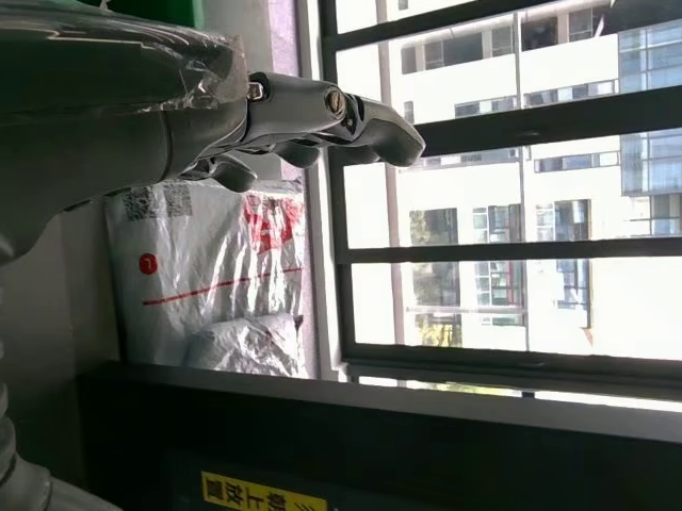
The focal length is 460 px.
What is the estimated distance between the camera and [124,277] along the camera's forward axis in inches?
16.04

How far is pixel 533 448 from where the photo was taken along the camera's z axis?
23.8 centimetres

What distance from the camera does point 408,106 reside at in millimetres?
2778

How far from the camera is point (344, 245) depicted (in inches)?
116.05

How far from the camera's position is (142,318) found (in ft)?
1.352

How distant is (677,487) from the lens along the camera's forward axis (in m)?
0.218

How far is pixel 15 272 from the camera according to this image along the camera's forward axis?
0.313m

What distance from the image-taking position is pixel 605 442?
22.7cm
